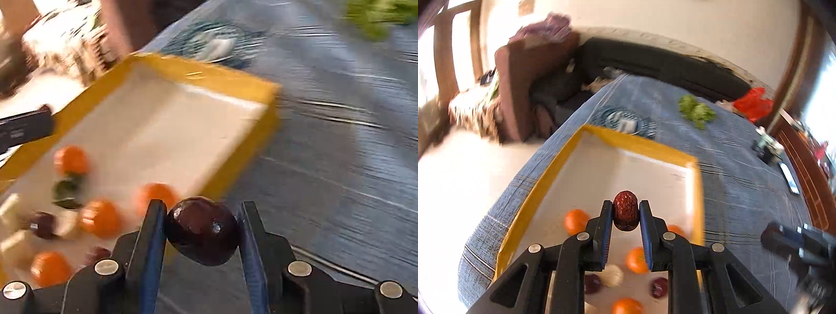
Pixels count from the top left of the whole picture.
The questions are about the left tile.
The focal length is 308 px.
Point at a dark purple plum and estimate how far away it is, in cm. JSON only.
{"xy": [201, 230], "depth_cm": 10.6}
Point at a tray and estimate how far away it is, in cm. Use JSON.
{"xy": [253, 89], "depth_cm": 31.4}
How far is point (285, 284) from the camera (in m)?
0.07
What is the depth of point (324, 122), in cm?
29.2
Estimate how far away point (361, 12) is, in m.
0.41
